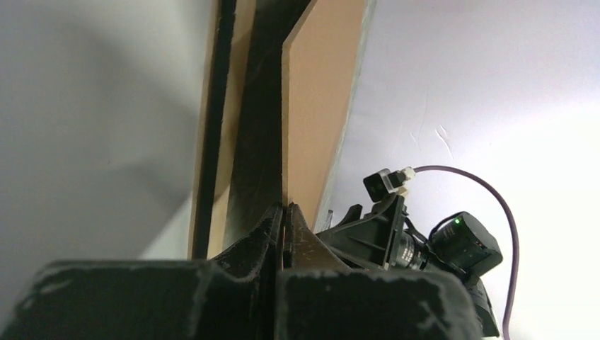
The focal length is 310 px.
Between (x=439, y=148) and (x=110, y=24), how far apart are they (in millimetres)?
665

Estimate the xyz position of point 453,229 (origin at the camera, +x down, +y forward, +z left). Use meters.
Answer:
(0.072, 0.385, -0.196)

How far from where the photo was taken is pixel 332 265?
77 mm

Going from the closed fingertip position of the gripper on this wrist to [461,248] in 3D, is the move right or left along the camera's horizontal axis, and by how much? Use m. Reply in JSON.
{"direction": "right", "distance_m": 0.208}

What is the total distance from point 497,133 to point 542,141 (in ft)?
0.257

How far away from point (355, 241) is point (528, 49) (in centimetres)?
50.6

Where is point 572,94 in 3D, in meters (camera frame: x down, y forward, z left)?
(-0.141, 0.548, -0.497)

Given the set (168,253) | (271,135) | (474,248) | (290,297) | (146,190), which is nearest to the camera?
(290,297)

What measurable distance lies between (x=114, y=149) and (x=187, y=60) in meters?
0.048

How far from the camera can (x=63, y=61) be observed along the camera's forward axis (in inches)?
3.25

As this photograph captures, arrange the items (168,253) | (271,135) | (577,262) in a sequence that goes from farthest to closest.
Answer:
(577,262) → (271,135) → (168,253)

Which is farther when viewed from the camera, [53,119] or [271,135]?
[271,135]

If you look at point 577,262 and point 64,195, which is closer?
point 64,195

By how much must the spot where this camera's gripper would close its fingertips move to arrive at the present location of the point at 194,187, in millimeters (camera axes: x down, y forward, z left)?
(-10, 8, 48)

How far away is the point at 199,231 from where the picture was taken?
155mm

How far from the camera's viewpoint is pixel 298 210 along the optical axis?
127 millimetres

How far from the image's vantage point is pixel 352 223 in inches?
14.18

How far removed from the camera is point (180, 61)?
0.125 metres

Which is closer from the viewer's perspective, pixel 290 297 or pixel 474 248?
pixel 290 297

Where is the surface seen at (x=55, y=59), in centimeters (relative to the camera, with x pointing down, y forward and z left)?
(-3.0, 8.1, 6.5)

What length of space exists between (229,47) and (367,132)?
23.58 inches

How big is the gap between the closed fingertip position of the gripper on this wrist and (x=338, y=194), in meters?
0.631

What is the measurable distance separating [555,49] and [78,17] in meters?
0.711

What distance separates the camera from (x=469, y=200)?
0.663 m

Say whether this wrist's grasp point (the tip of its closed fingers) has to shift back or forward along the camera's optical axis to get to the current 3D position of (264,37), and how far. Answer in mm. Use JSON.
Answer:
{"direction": "forward", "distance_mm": 38}

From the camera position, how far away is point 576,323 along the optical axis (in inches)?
26.18

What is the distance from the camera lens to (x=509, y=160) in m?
0.614
